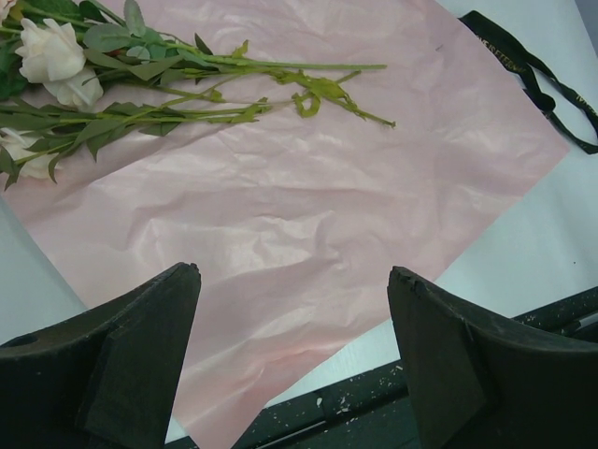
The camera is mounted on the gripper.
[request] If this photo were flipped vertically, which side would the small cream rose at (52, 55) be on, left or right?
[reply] left
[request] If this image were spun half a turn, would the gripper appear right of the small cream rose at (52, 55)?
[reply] no
